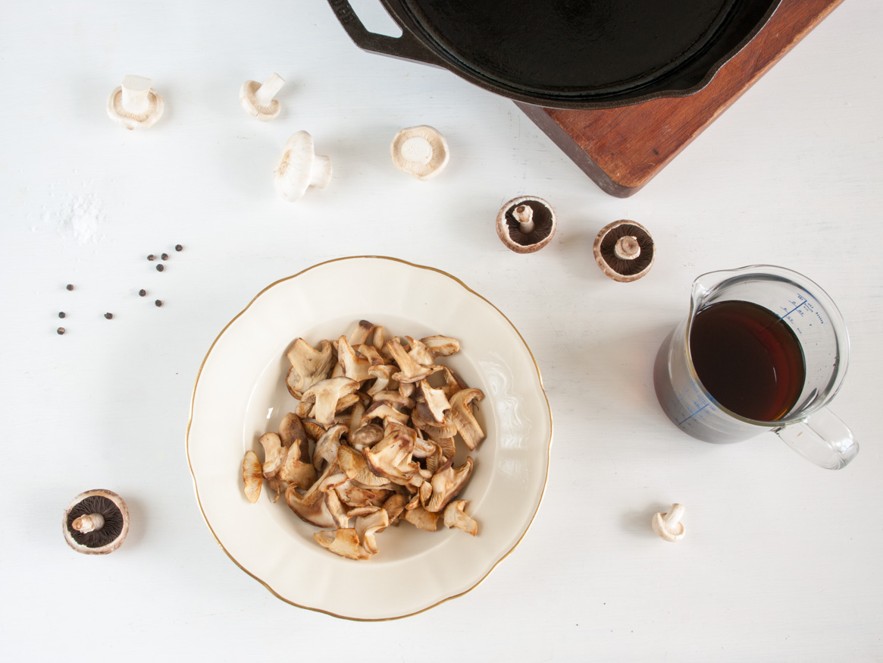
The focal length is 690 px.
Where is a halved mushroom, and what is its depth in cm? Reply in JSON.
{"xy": [325, 399], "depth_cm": 42.9}
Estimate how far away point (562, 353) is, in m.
0.478
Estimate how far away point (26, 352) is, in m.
0.502
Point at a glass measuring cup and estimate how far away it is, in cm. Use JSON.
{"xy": [815, 360], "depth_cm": 42.3}
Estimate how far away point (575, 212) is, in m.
0.487
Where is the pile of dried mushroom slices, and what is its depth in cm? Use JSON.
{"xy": [370, 438], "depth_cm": 41.9}
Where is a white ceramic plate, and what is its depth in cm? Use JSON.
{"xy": [264, 399], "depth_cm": 45.2}
